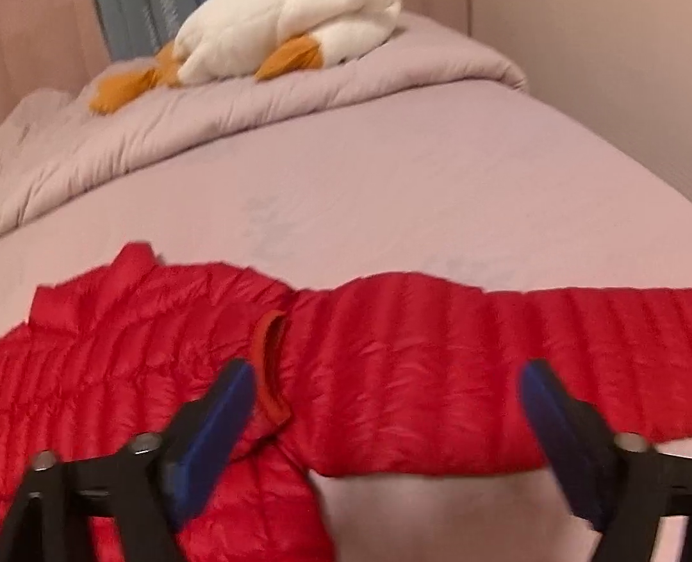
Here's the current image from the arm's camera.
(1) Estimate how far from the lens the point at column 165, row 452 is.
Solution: 8 centimetres
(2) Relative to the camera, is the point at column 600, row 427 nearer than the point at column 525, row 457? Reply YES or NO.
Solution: YES
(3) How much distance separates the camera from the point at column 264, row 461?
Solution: 23 centimetres
